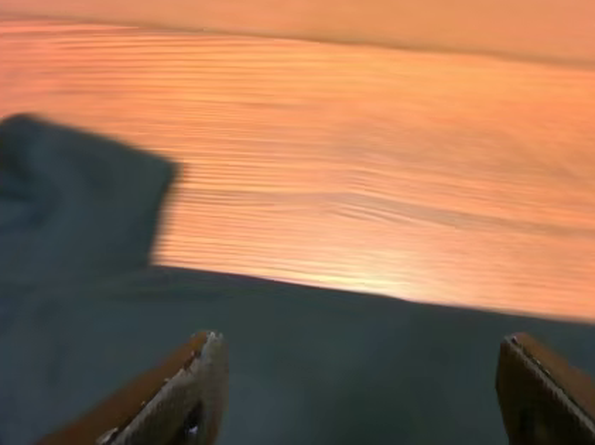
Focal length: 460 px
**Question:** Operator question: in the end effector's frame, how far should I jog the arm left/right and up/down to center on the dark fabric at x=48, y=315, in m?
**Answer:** 0.206 m to the left / 0.129 m down

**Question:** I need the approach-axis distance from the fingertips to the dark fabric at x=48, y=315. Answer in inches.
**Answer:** 6.5 in

